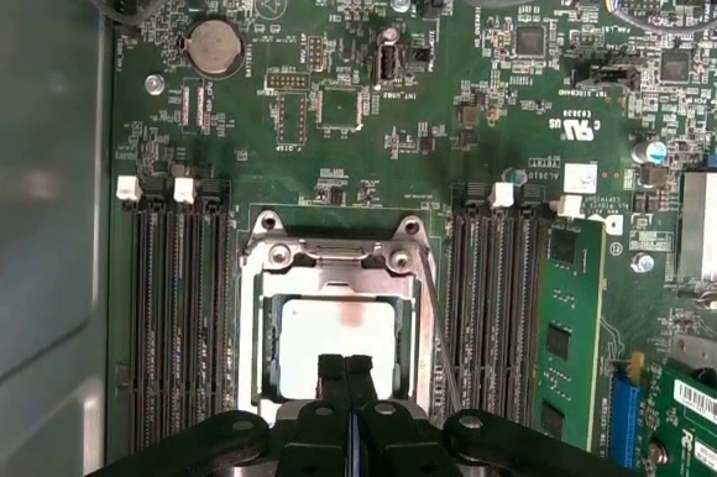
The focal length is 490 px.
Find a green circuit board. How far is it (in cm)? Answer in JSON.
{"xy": [317, 136], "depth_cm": 19.2}
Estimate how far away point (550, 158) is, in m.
0.193
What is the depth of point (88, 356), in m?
0.181
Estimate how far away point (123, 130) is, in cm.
19.2
